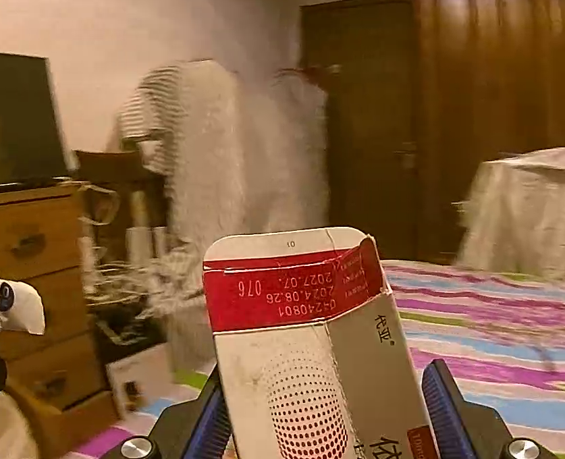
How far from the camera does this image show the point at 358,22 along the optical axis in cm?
267.3

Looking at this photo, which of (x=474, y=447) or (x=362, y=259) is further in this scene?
(x=362, y=259)

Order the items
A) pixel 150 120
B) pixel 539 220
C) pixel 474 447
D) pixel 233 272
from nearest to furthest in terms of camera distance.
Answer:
pixel 474 447 → pixel 233 272 → pixel 539 220 → pixel 150 120

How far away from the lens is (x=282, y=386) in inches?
4.08

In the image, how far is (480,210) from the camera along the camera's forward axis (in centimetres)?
145.3

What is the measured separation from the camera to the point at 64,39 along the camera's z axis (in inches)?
52.31

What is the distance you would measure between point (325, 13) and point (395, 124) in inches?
40.58

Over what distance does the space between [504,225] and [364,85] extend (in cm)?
163.7

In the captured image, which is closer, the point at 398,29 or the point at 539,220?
the point at 539,220

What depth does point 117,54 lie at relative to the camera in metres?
1.57

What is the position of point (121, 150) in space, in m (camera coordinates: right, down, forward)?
(-0.677, -0.338, 1.631)

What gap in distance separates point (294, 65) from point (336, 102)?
1.464ft

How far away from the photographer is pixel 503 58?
1.83 metres

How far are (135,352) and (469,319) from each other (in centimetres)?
93.4

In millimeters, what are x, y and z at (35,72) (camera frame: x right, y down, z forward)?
(-875, -558, 1192)

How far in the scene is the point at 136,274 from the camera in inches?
53.30

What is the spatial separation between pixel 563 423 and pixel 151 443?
0.54m

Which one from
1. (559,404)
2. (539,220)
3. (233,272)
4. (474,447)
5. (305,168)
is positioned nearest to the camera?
(474,447)

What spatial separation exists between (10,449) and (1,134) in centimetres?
103.1

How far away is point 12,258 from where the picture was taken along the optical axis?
84.7 cm

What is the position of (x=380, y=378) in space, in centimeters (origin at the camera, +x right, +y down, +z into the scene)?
(2.5, 3.9, 10.2)

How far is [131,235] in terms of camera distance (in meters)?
1.53

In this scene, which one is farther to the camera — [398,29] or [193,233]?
[398,29]
